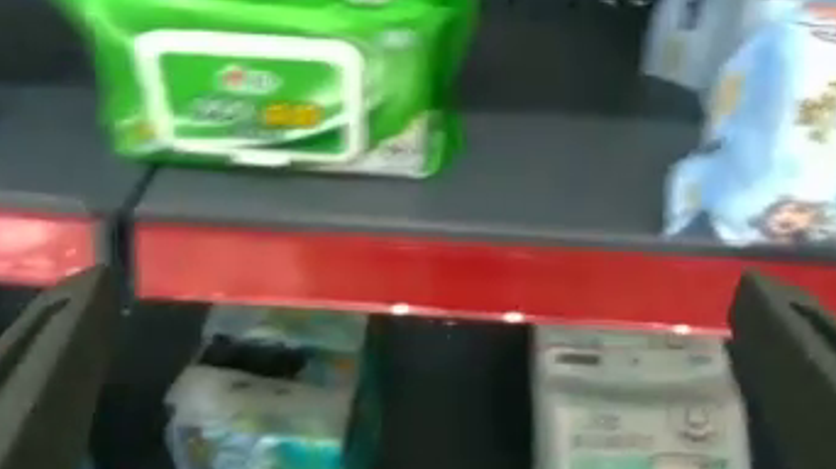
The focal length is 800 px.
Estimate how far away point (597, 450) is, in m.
0.681
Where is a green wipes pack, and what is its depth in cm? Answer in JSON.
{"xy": [279, 59], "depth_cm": 39.2}
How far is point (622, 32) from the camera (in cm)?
58.5
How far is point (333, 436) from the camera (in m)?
0.575
